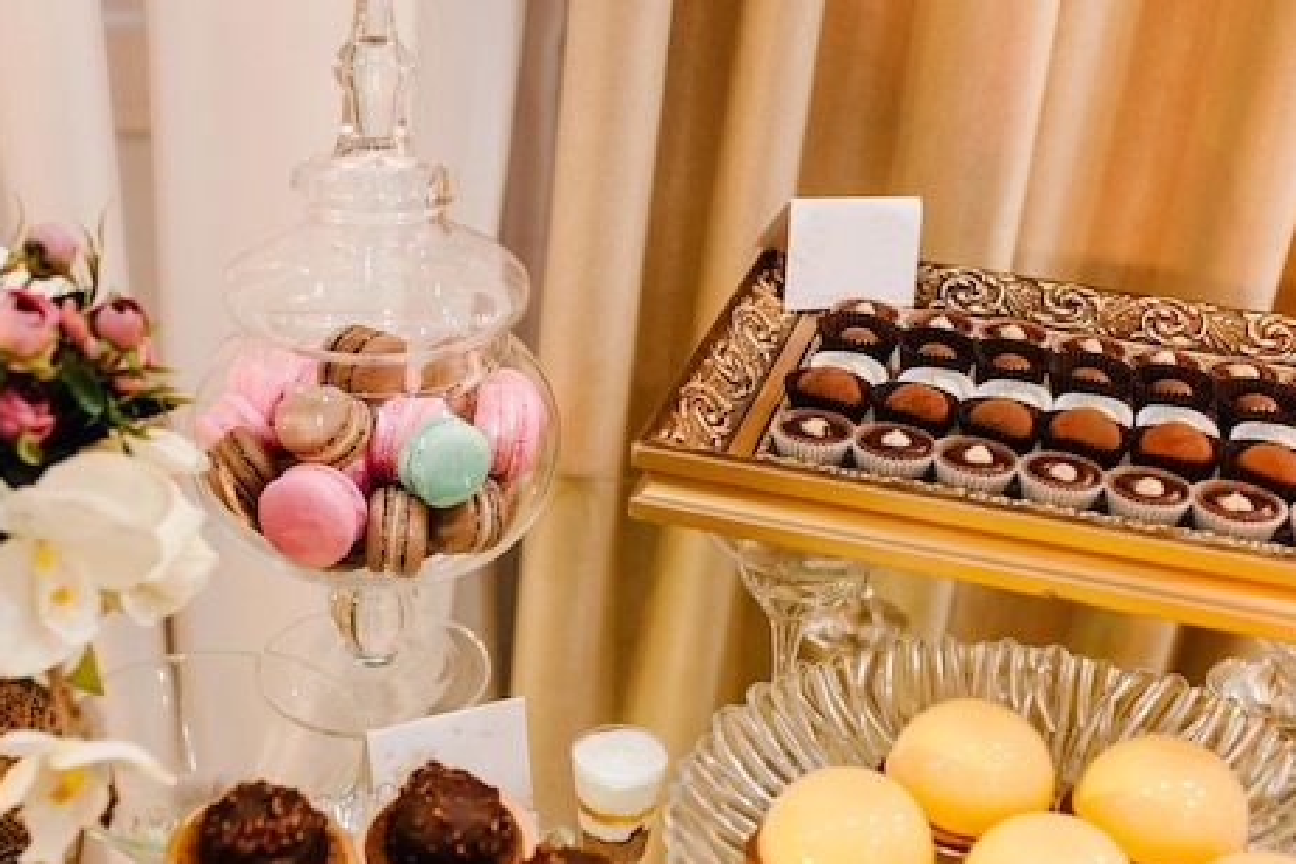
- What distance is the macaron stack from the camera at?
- Approximately 1.015 m.
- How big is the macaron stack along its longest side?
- Approximately 0.143 m.
